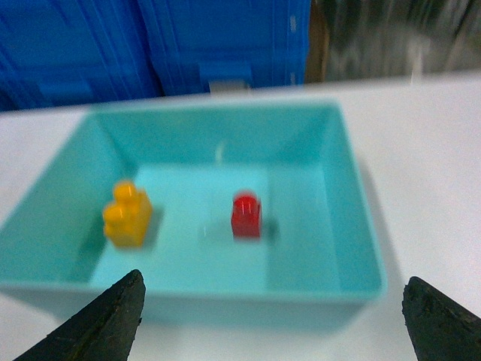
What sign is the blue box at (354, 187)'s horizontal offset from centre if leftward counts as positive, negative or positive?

negative

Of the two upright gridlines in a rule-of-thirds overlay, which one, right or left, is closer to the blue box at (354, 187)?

right

